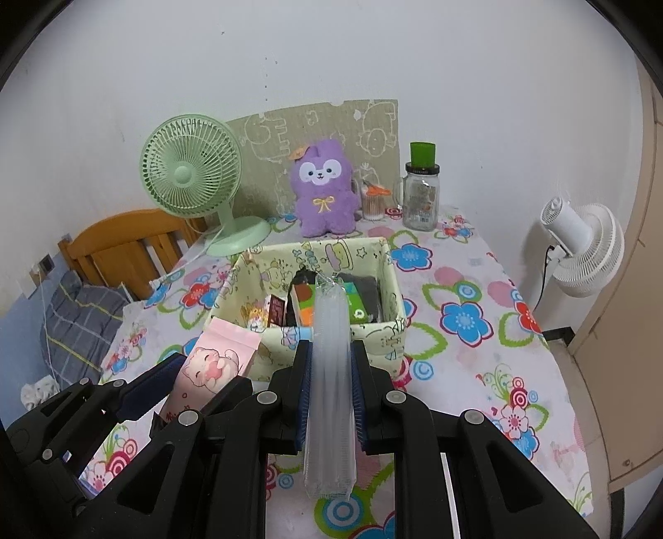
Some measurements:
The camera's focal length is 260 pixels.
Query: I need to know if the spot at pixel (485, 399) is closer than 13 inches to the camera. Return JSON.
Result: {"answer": true}
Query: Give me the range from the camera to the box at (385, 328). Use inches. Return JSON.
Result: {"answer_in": 8.3}
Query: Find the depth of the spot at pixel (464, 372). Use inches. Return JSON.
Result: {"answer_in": 10.2}
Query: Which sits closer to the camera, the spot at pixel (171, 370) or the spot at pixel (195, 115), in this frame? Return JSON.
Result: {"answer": "spot at pixel (171, 370)"}
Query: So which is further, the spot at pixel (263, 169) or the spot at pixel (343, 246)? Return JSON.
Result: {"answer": "spot at pixel (263, 169)"}
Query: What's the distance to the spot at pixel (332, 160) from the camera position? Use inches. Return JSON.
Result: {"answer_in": 20.2}
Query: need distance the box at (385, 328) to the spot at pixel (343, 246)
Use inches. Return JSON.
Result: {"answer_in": 5.9}
